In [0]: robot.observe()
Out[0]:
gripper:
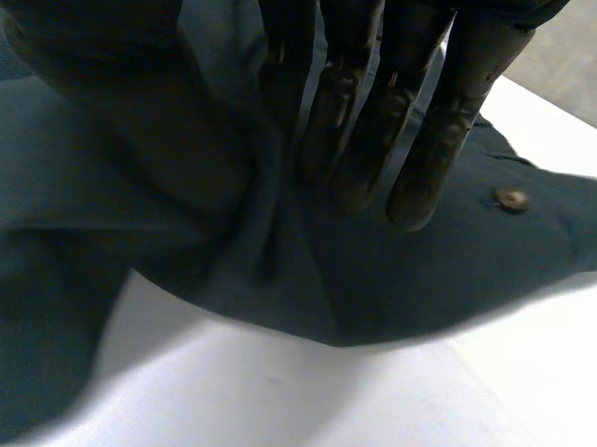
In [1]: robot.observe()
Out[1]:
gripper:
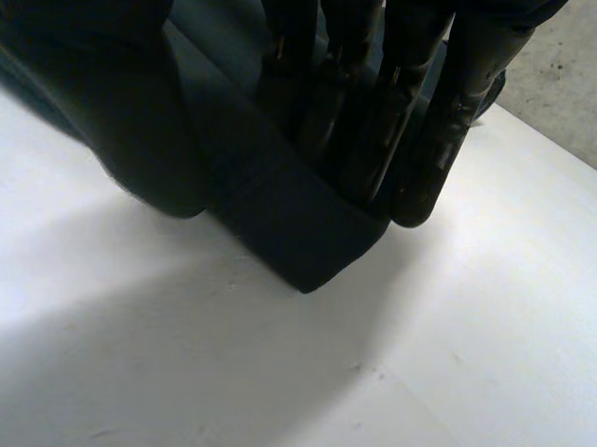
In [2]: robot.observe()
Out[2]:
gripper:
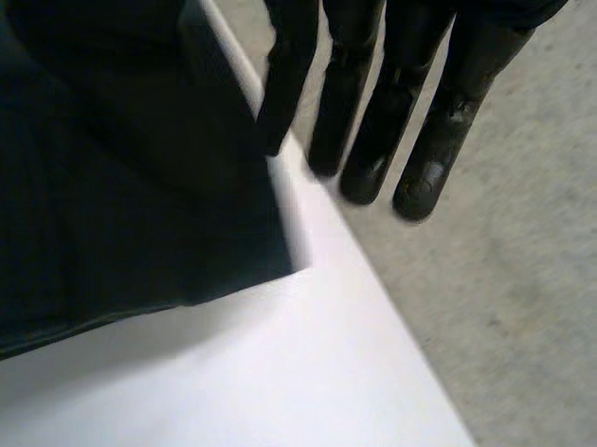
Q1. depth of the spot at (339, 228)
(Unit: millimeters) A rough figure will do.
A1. 531 millimeters

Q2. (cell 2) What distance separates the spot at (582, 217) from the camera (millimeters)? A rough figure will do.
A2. 451 millimeters

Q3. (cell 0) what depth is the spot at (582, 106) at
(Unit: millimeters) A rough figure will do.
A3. 545 millimeters

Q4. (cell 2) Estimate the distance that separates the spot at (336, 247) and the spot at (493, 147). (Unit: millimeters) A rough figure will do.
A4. 240 millimeters

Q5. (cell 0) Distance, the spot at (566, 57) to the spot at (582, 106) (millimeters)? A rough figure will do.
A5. 75 millimeters

